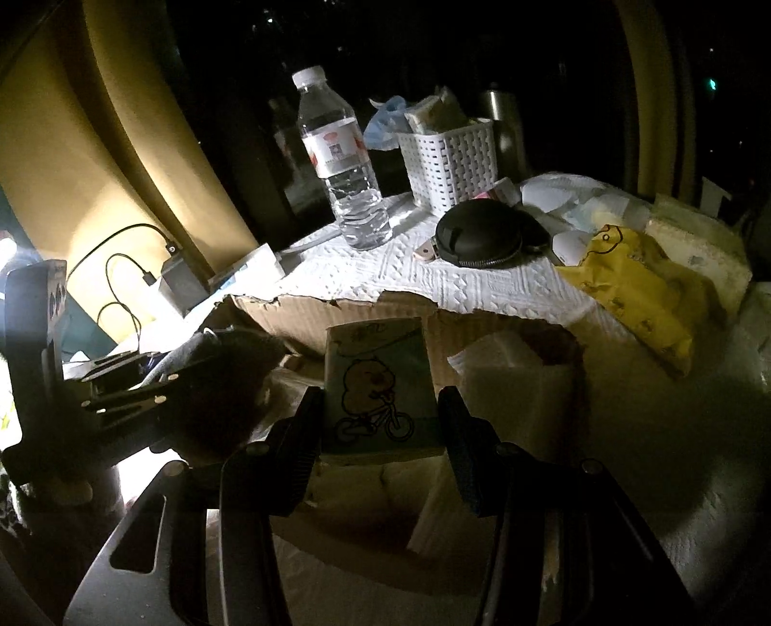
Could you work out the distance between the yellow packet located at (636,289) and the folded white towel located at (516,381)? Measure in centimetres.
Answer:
Around 12.6 centimetres.
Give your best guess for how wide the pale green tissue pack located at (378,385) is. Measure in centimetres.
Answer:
Maybe 4.3 centimetres.
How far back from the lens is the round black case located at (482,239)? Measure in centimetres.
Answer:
24.8 centimetres from the camera.
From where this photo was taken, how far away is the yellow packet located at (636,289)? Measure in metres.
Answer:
I'd estimate 0.149 metres.
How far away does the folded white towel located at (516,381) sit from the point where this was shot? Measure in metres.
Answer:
Estimated at 0.127 metres.
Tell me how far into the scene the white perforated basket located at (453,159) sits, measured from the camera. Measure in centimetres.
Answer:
About 29.6 centimetres.
